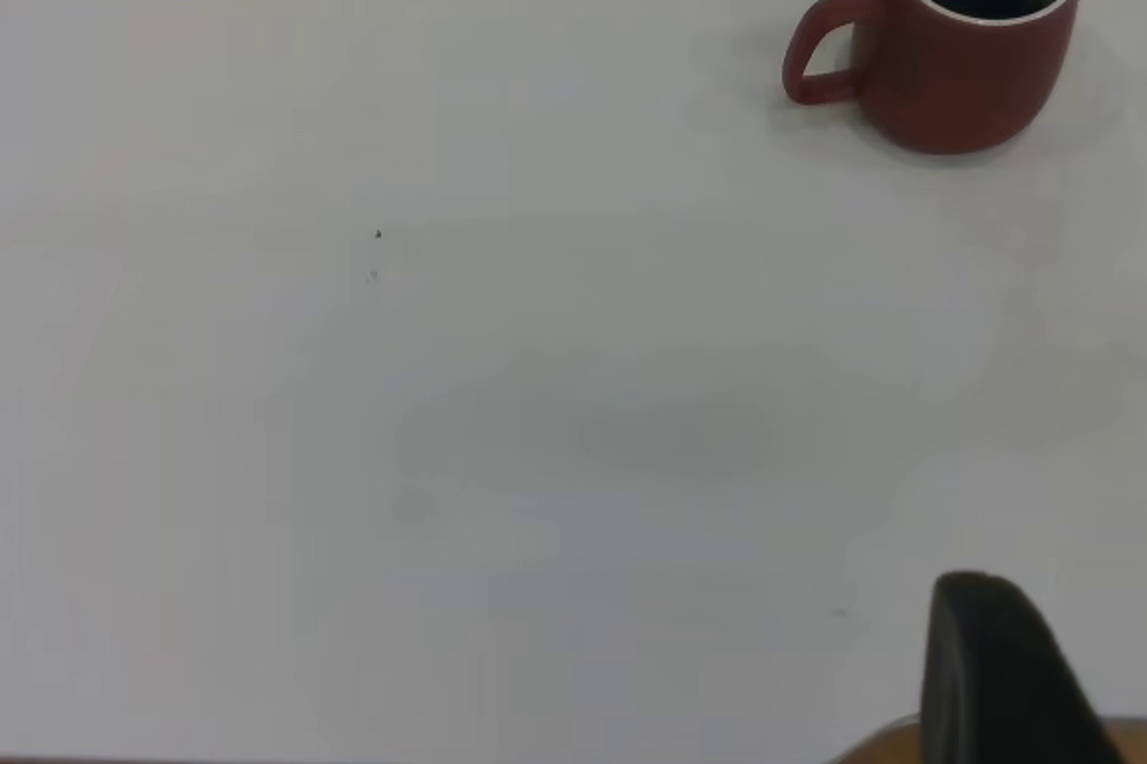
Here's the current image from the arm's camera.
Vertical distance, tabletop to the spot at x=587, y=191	0.0 in.
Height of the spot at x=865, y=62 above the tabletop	1.2 in.
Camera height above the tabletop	18.2 in.
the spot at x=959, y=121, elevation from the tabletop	1.0 in.
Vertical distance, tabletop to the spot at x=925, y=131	0.6 in.
